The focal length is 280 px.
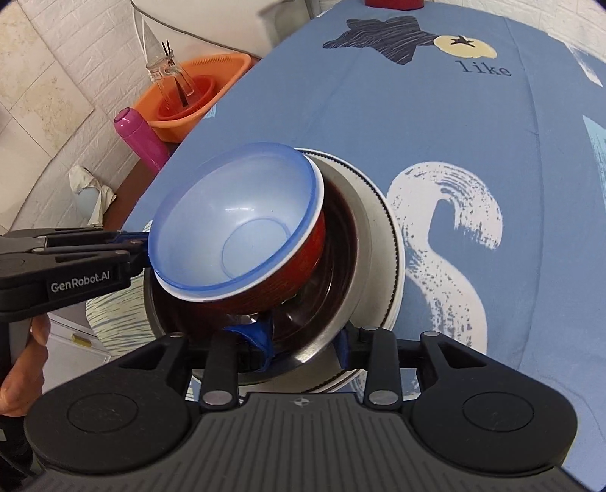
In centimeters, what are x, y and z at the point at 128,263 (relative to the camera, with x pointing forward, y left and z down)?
(12.4, 8.9, 0.9)

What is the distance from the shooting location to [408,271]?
19.5 cm

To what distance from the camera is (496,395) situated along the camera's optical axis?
0.161 ft

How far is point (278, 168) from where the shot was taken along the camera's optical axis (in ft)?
0.481

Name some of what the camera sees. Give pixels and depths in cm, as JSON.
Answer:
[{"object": "printed white letter", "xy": [413, 217], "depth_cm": 21.2}, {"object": "red bowl", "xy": [287, 273], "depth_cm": 10.9}, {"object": "steel bowl", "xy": [341, 302], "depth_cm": 11.4}]

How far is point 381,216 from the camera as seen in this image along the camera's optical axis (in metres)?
0.169

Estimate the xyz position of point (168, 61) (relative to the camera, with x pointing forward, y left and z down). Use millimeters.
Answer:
(518, 325, -450)

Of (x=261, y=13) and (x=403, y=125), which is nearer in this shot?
(x=403, y=125)

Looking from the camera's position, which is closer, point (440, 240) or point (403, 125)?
point (440, 240)

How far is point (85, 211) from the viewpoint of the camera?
597 millimetres

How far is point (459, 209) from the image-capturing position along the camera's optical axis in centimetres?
20.4

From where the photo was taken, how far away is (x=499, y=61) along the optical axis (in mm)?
277

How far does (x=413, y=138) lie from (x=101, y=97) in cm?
87.2

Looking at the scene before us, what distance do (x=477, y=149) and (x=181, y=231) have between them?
261 mm

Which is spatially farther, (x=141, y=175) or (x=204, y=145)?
(x=141, y=175)

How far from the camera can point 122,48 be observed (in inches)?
22.69

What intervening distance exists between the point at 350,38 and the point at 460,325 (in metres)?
0.451

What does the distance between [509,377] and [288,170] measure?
13.1cm
